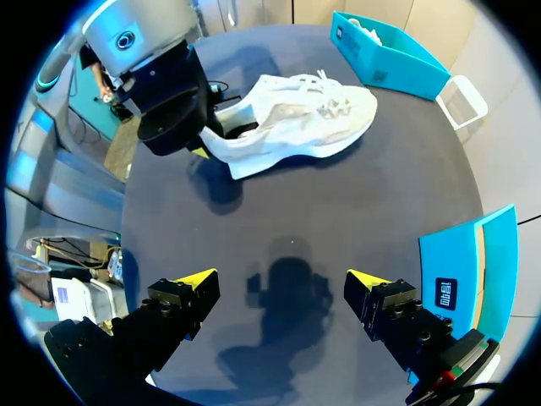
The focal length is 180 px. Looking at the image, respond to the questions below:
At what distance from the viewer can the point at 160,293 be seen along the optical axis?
0.202 ft

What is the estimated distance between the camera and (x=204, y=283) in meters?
0.09

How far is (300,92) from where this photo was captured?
0.23 m

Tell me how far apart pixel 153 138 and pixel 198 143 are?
12.0cm

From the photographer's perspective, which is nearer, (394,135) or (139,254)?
(139,254)

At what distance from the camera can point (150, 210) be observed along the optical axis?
0.30 metres

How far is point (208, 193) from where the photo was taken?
11.93 inches

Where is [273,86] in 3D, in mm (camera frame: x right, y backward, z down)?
(-15, -239, -196)

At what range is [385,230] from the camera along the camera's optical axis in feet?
0.90

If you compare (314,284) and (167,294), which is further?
(314,284)

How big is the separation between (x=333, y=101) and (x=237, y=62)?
41.1cm

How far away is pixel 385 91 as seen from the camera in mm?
359

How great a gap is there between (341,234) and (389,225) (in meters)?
0.09

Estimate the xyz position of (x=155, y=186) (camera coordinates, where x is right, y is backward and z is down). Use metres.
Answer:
(-0.278, -0.314, -0.047)

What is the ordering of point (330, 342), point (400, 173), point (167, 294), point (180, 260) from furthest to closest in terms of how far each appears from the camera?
point (400, 173)
point (180, 260)
point (330, 342)
point (167, 294)

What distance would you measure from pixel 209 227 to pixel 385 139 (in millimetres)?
395

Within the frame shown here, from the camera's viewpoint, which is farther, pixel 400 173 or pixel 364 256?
pixel 400 173

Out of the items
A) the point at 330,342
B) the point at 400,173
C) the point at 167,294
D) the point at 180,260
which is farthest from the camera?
the point at 400,173

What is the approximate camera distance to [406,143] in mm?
315

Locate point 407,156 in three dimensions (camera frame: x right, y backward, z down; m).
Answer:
(0.271, -0.307, -0.111)

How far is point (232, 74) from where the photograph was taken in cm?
39.2

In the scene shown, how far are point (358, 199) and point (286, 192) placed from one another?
12.6 centimetres

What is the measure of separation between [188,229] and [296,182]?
0.694 ft
